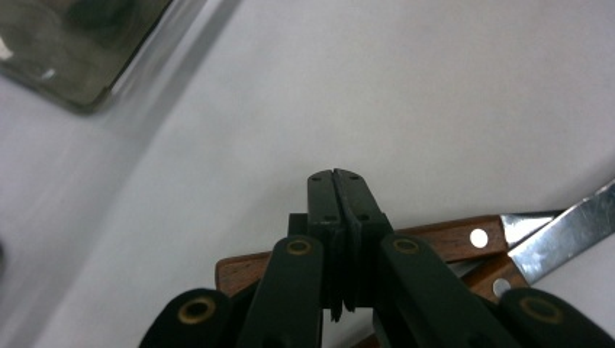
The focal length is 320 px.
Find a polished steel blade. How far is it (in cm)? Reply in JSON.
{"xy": [583, 225], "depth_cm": 10.9}
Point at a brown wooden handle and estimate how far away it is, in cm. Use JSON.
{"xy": [447, 235], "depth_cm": 10.3}
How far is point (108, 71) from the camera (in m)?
0.116
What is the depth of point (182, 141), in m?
0.121
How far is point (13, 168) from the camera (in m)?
0.117
